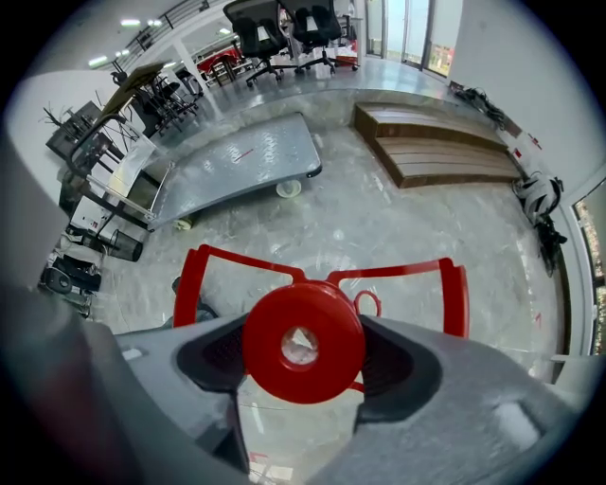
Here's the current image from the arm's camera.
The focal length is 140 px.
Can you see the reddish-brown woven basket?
Nope.
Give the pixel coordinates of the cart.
237,161
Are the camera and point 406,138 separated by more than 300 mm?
Yep.
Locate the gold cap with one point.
This image doesn't seem to have a gold cap in it.
